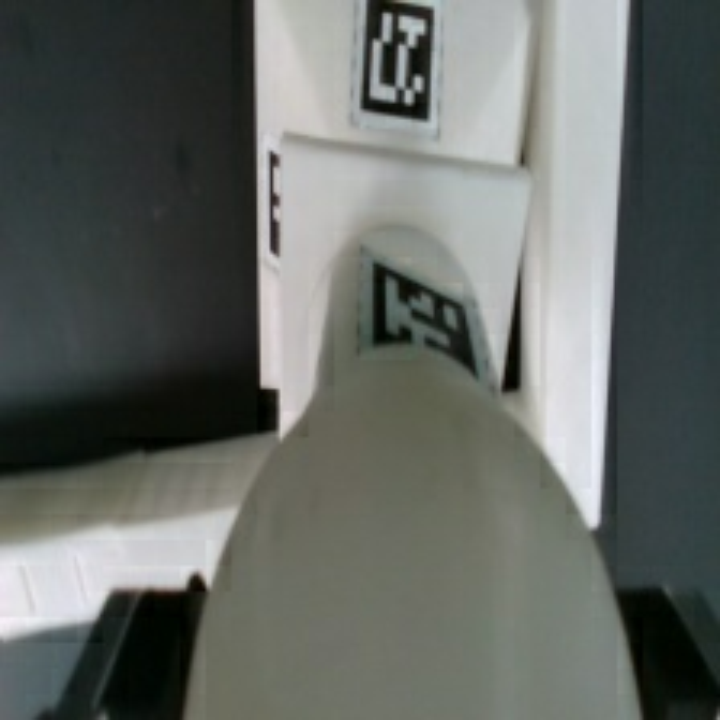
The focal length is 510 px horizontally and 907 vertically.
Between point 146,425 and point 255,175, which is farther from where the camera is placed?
point 146,425

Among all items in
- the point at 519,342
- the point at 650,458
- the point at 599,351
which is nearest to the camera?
the point at 599,351

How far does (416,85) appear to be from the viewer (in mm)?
155

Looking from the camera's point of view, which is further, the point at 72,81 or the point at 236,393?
the point at 236,393

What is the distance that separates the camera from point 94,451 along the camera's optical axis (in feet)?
0.67

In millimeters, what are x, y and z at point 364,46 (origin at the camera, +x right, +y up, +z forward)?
(0, 53, 156)

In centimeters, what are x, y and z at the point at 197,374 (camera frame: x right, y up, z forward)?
(-6.5, -0.4, 19.8)

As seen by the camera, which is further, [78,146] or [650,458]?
[650,458]

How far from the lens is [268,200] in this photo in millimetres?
172

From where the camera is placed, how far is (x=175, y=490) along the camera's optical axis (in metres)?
0.19

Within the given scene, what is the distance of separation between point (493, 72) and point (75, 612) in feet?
0.59

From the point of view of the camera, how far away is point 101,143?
0.583 ft

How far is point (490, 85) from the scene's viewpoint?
156 millimetres

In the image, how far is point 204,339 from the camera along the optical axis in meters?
0.20

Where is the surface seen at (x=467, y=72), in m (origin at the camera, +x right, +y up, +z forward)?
(0.031, 0.048, 0.155)

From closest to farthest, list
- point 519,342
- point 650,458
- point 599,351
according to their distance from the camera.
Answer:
point 599,351, point 519,342, point 650,458

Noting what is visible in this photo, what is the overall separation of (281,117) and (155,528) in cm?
9.1

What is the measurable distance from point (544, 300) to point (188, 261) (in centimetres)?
12.6

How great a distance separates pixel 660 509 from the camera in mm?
214

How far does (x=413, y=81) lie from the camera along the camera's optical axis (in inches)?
6.09

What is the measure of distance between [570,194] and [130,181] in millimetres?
148

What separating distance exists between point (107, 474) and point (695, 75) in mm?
231

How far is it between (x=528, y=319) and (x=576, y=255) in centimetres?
2.5
